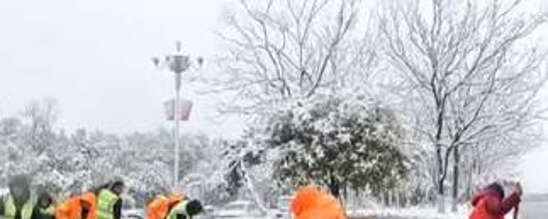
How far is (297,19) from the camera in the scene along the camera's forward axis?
36.1 meters

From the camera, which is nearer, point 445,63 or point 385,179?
point 385,179

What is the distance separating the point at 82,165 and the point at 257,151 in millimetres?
30556

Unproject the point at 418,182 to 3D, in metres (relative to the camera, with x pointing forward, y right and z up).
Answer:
(45.55, 5.84, -2.95)

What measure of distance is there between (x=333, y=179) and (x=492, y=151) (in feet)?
102

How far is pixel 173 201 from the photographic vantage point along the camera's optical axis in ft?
61.5

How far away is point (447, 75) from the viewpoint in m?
32.4

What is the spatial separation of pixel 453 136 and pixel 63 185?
22.9 metres

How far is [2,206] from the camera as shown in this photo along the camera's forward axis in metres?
14.2

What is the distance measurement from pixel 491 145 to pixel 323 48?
54.1 ft

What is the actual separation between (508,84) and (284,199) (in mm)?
7973

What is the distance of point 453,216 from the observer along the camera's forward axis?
30.1 metres

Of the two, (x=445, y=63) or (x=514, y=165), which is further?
(x=514, y=165)

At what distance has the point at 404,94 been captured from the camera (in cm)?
3729

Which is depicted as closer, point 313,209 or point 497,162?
point 313,209

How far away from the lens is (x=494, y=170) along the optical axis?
60.4 metres

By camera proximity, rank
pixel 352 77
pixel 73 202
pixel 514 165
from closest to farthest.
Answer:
pixel 73 202, pixel 352 77, pixel 514 165

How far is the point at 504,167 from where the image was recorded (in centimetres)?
6803

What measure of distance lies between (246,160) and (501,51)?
8.16 m

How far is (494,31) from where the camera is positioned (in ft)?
109

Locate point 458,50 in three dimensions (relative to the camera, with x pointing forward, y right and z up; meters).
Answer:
(33.01, 5.44, 1.75)

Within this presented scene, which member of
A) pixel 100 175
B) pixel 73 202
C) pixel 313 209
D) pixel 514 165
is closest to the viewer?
pixel 313 209

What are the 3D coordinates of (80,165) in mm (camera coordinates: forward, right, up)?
(59021, -10006, -2899)
